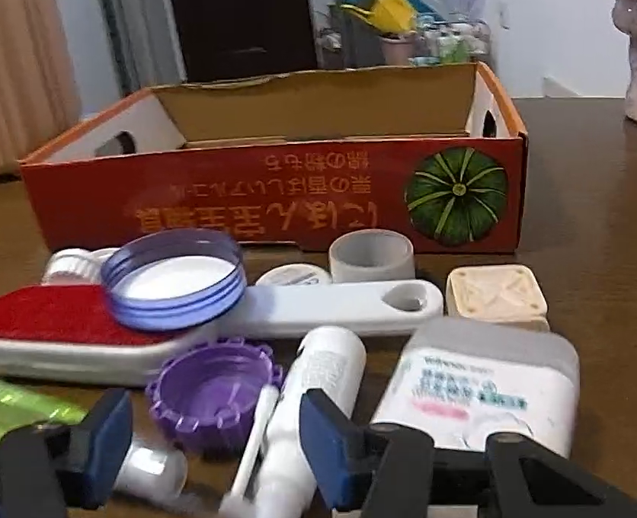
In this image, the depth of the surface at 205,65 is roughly 469.3 centimetres.
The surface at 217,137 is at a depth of 52.7 centimetres.
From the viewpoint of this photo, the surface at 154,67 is 410.6 centimetres away.
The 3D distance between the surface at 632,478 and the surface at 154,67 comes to 444.7 centimetres.
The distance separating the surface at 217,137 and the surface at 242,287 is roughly 30.7 centimetres.
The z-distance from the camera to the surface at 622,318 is 26.1 centimetres.
